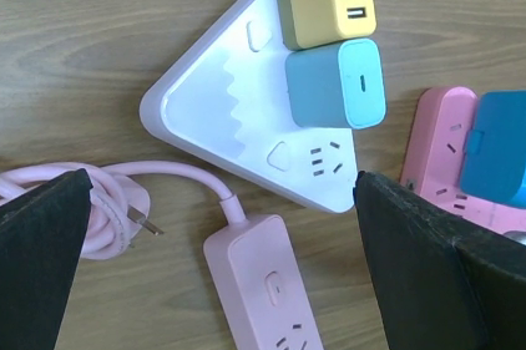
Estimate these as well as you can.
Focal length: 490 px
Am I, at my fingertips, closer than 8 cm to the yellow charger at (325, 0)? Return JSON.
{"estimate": false}
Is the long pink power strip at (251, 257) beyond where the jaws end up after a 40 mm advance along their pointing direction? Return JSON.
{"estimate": false}
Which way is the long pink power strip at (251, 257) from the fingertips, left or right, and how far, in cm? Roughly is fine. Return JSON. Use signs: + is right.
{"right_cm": 1}
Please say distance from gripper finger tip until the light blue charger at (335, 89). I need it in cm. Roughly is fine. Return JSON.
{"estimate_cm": 10}
